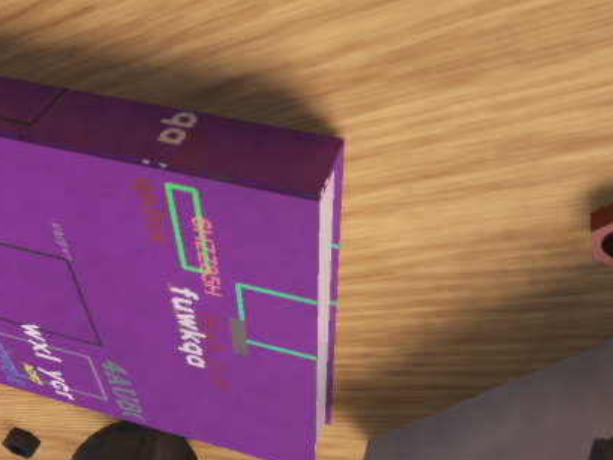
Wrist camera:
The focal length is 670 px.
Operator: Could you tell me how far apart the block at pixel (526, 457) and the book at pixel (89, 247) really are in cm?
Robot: About 12.8 centimetres, straight-line.
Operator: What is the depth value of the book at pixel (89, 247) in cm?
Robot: I'd say 17.6 centimetres.
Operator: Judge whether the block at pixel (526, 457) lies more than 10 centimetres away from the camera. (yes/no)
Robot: Yes
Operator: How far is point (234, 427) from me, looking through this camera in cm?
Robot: Roughly 22.4 centimetres from the viewpoint.
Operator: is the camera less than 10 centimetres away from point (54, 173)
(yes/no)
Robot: No
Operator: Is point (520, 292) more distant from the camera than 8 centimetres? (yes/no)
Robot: Yes
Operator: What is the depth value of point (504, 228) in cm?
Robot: About 15.8 centimetres.
